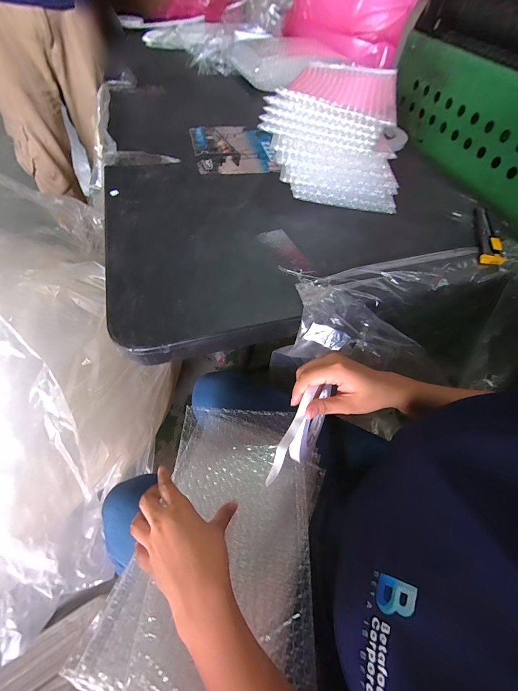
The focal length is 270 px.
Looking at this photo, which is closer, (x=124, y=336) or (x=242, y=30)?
(x=124, y=336)

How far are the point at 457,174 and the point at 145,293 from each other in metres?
0.848

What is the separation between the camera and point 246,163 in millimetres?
543

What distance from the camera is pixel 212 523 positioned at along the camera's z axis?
11.68 inches

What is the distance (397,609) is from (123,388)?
20.32 inches

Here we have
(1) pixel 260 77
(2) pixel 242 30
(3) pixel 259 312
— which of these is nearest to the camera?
(3) pixel 259 312

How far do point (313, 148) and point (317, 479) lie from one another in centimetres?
51.1

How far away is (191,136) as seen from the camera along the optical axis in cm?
58.7

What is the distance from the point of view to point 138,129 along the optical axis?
1.898ft

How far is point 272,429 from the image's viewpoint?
44.1 cm

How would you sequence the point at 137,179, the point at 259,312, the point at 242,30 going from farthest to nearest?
the point at 242,30, the point at 137,179, the point at 259,312

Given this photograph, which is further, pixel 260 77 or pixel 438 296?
pixel 260 77

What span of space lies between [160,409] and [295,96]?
2.088 ft

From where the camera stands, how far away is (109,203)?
0.440m

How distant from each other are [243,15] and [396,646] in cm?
129.9

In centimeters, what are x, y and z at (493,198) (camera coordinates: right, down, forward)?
(54.4, -34.1, 63.1)

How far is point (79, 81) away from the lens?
0.916 m

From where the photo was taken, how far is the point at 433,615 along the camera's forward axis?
0.515ft

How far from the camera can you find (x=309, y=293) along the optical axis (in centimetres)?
36.7

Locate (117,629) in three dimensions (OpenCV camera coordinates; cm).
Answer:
(-14.9, 29.9, 28.7)

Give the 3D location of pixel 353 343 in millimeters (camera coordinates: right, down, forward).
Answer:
(119, -2, 344)

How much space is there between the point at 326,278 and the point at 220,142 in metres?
0.430

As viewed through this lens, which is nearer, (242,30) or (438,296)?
(438,296)
